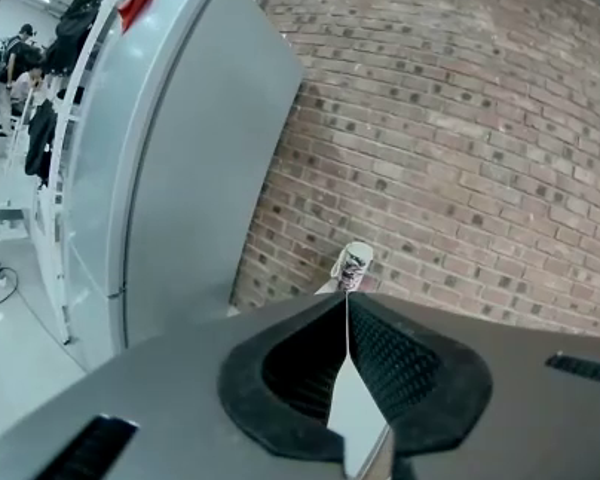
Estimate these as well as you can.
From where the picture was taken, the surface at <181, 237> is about 63.1 cm away.
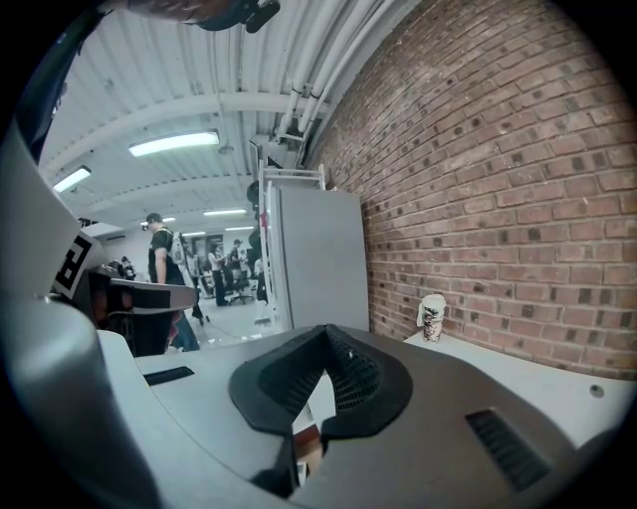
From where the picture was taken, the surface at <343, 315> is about 83.0 cm away.
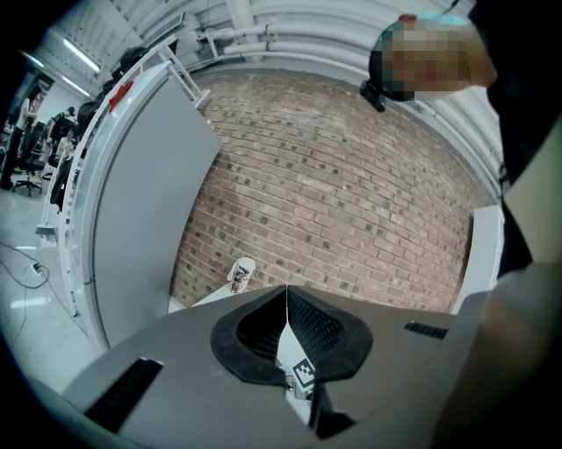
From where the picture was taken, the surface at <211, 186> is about 74.9 cm away.
